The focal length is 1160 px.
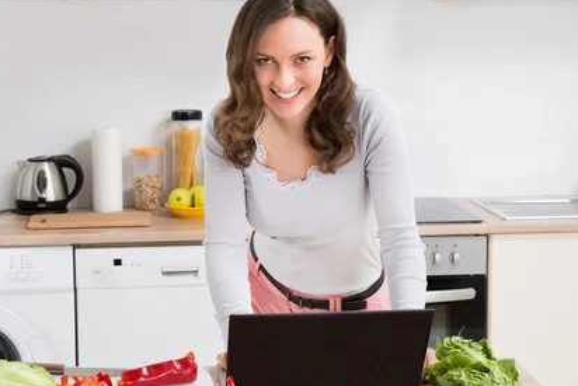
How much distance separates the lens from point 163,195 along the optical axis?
4085 millimetres

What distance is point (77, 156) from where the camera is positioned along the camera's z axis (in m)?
4.09

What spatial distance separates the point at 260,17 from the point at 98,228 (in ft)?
5.51

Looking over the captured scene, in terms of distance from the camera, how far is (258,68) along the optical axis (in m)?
2.18

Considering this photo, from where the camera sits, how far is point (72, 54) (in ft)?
13.3

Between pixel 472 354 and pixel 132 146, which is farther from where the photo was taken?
pixel 132 146

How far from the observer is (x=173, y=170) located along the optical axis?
407 cm

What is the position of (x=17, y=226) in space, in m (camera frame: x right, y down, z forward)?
(-0.87, 0.11, 3.72)

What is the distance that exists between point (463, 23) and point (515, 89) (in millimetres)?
304

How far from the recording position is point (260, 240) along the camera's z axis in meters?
2.64

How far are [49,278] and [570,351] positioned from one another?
1658mm

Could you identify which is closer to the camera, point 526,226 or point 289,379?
point 289,379

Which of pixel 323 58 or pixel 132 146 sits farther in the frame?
pixel 132 146

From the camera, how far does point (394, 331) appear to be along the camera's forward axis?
6.16 feet

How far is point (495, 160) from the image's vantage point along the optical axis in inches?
166

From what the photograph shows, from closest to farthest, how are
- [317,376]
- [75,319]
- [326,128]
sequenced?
[317,376], [326,128], [75,319]

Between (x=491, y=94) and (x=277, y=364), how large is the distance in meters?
2.47

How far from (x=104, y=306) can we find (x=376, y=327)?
6.14 feet

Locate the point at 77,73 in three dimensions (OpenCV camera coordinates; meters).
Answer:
(-0.74, -0.42, 4.05)

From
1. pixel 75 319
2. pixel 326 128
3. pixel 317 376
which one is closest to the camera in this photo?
pixel 317 376

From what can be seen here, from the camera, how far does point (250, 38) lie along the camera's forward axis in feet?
7.11

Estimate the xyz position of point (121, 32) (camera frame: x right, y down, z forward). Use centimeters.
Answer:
(-58, -56, 405)

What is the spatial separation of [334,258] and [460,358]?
0.55 metres
